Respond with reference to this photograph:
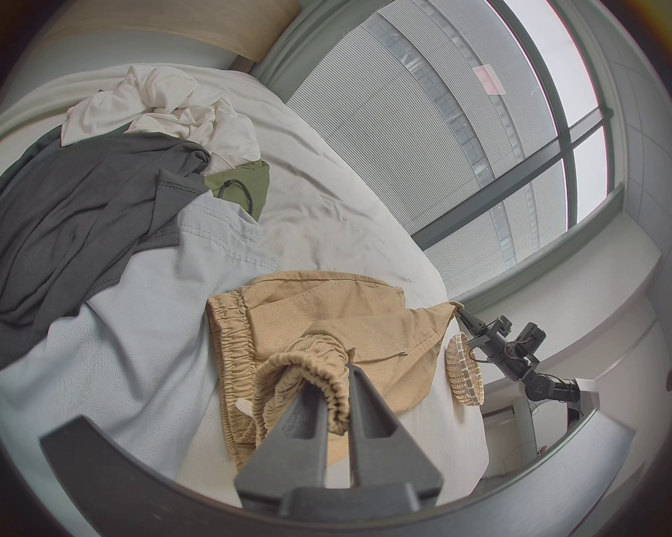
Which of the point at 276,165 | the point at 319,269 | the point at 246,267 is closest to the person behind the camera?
the point at 246,267

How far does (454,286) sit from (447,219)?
0.735 m

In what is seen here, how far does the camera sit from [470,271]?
5.000 ft

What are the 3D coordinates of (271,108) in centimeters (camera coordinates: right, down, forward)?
(-24.7, -61.6, 55.6)

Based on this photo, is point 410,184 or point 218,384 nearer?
point 218,384

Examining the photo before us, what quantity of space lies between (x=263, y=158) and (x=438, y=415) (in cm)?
71.6

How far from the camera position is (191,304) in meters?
0.121

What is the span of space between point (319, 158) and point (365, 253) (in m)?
0.422

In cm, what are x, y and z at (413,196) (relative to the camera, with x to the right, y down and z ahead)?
(56.2, -52.3, 124.7)

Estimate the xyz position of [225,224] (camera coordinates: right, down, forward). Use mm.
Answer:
(-116, -47, 175)

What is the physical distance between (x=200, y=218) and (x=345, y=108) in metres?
1.177

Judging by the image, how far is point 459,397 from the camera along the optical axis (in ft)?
1.488

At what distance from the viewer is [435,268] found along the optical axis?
4.894 feet

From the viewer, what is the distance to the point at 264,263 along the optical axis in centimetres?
21.6

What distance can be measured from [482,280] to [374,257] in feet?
5.750

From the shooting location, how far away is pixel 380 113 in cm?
88.8

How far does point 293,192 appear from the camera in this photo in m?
0.361

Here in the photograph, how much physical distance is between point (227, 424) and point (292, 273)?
181mm

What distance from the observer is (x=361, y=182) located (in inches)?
38.77

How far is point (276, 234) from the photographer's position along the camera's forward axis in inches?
10.62

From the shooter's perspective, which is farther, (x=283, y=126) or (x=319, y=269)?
(x=283, y=126)

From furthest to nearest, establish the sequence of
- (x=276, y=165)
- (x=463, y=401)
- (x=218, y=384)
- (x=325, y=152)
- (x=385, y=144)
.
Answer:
(x=385, y=144), (x=325, y=152), (x=463, y=401), (x=276, y=165), (x=218, y=384)

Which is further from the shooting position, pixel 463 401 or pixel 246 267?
pixel 463 401
